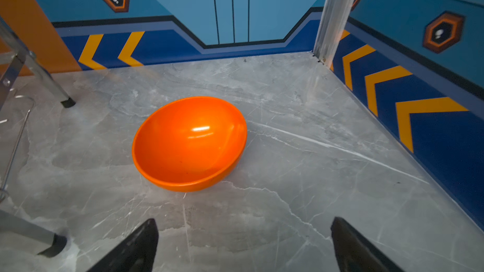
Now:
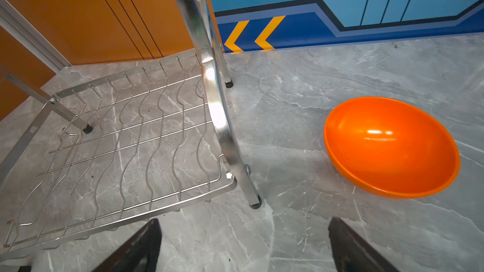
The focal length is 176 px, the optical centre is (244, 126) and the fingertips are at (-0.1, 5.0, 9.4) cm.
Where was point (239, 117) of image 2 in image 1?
[70, 140]
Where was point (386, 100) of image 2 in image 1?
[206, 98]
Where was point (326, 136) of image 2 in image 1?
[136, 143]
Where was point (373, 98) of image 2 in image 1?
[195, 98]
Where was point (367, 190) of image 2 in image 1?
[179, 190]
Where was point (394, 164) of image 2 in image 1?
[209, 156]
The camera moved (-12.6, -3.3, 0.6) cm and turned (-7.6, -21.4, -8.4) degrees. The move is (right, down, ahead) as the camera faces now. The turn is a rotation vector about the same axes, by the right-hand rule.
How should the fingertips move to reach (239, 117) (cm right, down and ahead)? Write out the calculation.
Same point in image 1: (70, 140)
Lens distortion: small
Corrected for the turn = (70, 140) rotated by (7.6, 21.4, 8.4) degrees = (169, 100)
Parallax in x = 169 - 239 = -70 px
Pixels from centre = 169 - 244 = -75 px
Depth = (focal length · move right - pixels from centre · move ahead) / parallax = (176 · (-12.6) - (-75) · 0.6) / (-70) = (-2217.6 - (-45)) / (-70) = -2172.6 / (-70) = 31.0 cm
Right of the camera = (x - centre x) · depth / focal length = (239 - 244) · 31.0 / 176 = -0.9 cm
Down from the camera = (y - centre y) · depth / focal length = (117 - 126) · 31.0 / 176 = -1.6 cm
From the fingertips = (right, down, depth) - fingertips = (-0.9, -1.6, 31.0) - (-0.1, 5.0, 9.4) = (-0.8, -6.6, 21.6) cm
Would closing now pinch that exact spot? no
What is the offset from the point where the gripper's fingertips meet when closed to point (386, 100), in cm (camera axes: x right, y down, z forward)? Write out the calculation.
Same point in image 1: (206, 98)
Lens distortion: small
Corrected for the turn = (206, 98) rotated by (7.6, 21.4, 8.4) degrees = (279, 73)
Parallax in x = 279 - 386 = -107 px
Pixels from centre = 279 - 244 = 35 px
Depth = (focal length · move right - pixels from centre · move ahead) / parallax = (176 · (-12.6) - 35 · 0.6) / (-107) = (-2217.6 - 21) / (-107) = -2238.6 / (-107) = 20.9 cm
Right of the camera ≈ 16.9 cm
Down from the camera ≈ -2.9 cm
From the fingertips = (right, down, depth) - fingertips = (16.9, -2.9, 20.9) - (-0.1, 5.0, 9.4) = (17.0, -7.9, 11.5) cm
Would closing now pinch that exact spot? no
